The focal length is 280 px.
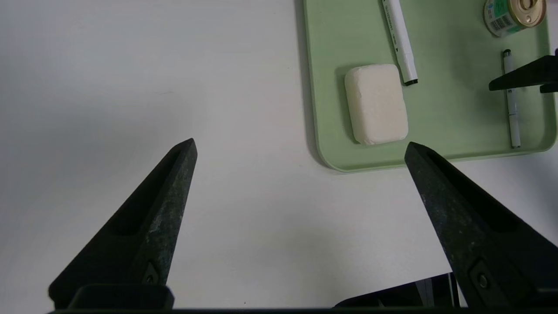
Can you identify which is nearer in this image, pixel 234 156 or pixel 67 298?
pixel 67 298

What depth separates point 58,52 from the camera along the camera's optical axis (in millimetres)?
245

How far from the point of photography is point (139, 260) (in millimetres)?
71

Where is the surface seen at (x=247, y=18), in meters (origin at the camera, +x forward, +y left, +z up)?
(0.295, 0.033, 0.148)

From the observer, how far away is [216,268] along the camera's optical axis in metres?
0.275

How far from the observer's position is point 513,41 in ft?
1.318

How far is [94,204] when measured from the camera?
248 millimetres

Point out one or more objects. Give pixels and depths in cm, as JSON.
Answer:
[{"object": "white block", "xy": [376, 104], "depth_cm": 30.0}]

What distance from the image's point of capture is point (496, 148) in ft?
1.255

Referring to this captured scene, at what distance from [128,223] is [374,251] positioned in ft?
0.994

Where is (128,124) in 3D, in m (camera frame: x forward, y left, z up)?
(0.259, 0.139, 0.032)

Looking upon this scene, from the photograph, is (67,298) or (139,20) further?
(139,20)

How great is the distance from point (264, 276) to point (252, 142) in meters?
0.138

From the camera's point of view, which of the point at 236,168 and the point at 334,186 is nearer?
the point at 236,168

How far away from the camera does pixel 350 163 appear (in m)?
0.318

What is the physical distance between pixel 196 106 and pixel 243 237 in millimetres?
139

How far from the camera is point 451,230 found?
0.300ft

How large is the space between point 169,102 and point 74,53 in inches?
3.55
